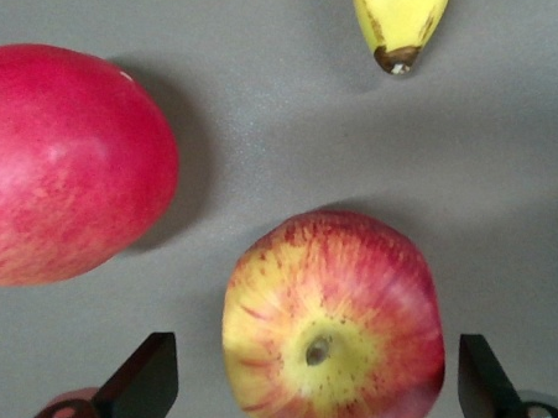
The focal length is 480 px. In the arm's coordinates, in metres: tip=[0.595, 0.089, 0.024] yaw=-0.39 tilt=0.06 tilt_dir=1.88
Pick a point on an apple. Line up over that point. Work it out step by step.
Apple: pixel (334, 354)
Going straight down, the gripper lands at: (317, 360)
Offset right in the image: about 0.008 m
Offset up in the image: about 0.016 m
Image right, in the arm's axes = (cos(yaw), sin(yaw)) = (cos(-0.39), sin(-0.39)) = (0.925, -0.380)
Image up, in the arm's axes = (-sin(yaw), cos(yaw)) = (0.380, 0.925)
Move = offset right * image right + offset up * image up = 0.008 * (0.925, -0.380) + 0.016 * (0.380, 0.925) = (0.013, 0.012) m
Goal = tip + move = (0.595, 0.089) + (0.013, 0.012) = (0.608, 0.101) m
Length of the move = sqrt(0.013^2 + 0.012^2) = 0.018 m
Lined up already (within 0.02 m)? 0.018 < 0.02, so yes
